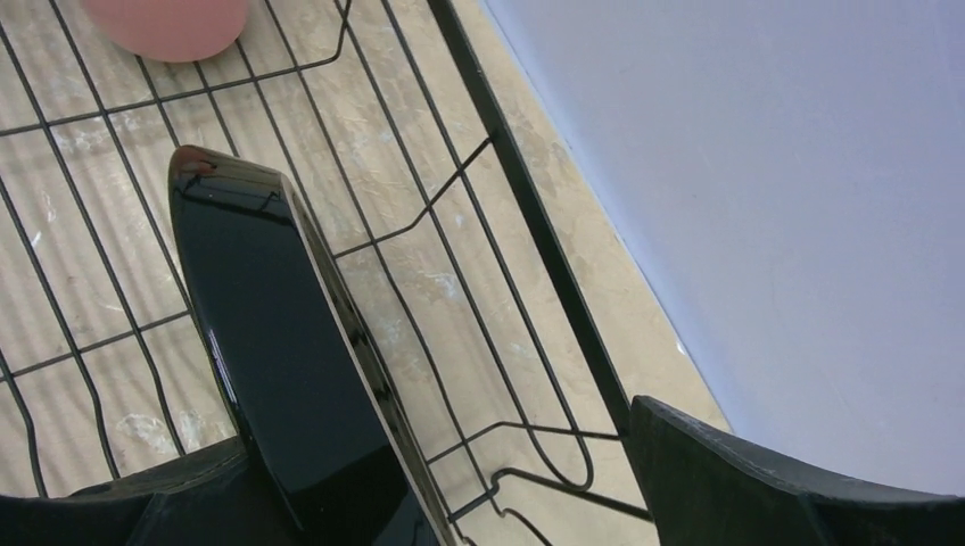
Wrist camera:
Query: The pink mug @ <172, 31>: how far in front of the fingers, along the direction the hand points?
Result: ~19.4 cm
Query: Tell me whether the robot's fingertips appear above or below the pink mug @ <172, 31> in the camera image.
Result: below
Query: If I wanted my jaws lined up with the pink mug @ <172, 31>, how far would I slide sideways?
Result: 16.2 cm left
